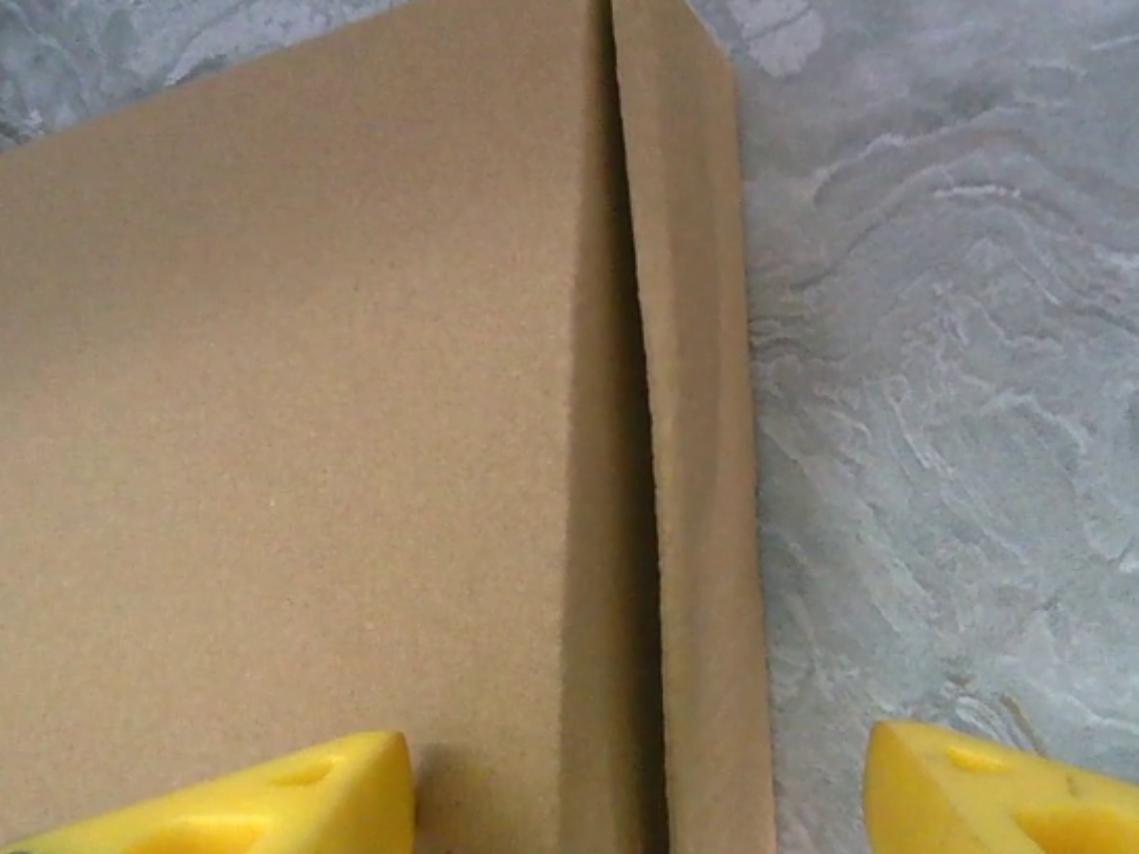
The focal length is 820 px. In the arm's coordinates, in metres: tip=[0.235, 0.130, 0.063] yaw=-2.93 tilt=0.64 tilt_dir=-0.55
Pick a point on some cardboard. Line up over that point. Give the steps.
Cardboard: at (342, 439)
Where the gripper would land: (653, 757)
Error right in the picture ≈ -0.043 m
Error up in the picture ≈ 0.038 m
Picture right, in the arm's axes = (cos(yaw), sin(yaw)) = (cos(-2.93), sin(-2.93)) = (-0.978, -0.210)
Picture up, in the arm's axes = (-sin(yaw), cos(yaw)) = (0.210, -0.978)
Move = error right · picture right + error up · picture up = -0.043 · (-0.978, -0.210) + 0.038 · (0.210, -0.978) = (0.050, -0.028) m
New position = tip + move = (0.235, 0.130) + (0.050, -0.028) = (0.285, 0.102) m
Distance to move = √(0.050² + (-0.028)²) = 0.057 m
Lined up already (within 0.02 m)? 0.057 ≥ 0.02, so no
